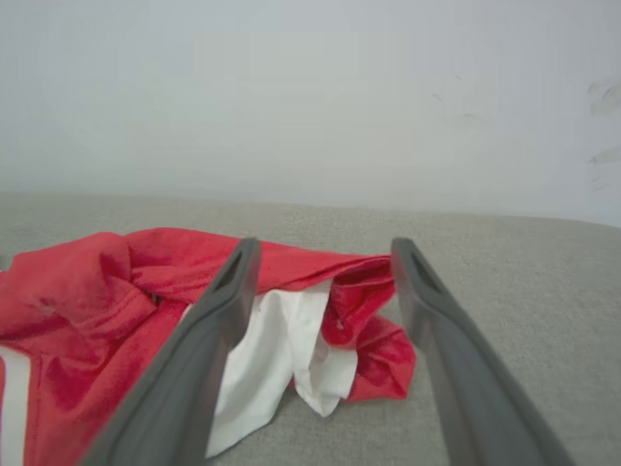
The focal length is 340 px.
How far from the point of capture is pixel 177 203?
41.6 cm

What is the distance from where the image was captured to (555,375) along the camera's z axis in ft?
0.681

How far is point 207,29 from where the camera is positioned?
448 millimetres

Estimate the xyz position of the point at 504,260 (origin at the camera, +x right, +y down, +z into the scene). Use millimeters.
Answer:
(184, 26, 307)

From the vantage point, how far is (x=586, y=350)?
0.730 feet

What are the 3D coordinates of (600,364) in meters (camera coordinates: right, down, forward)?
(0.197, 0.090, 0.212)

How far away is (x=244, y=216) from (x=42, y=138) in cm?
46.9

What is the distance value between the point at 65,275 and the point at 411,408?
0.675 feet

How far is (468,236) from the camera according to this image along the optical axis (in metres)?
0.342

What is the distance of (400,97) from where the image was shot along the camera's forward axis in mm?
460

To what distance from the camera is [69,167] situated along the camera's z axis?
60.6 centimetres

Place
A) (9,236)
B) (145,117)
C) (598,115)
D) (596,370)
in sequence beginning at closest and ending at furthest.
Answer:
(596,370) < (9,236) < (598,115) < (145,117)

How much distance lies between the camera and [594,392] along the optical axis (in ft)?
0.644

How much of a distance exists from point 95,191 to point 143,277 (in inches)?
21.51

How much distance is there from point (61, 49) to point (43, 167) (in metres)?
0.234

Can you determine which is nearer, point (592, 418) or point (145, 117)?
point (592, 418)

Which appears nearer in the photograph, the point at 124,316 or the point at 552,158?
the point at 124,316
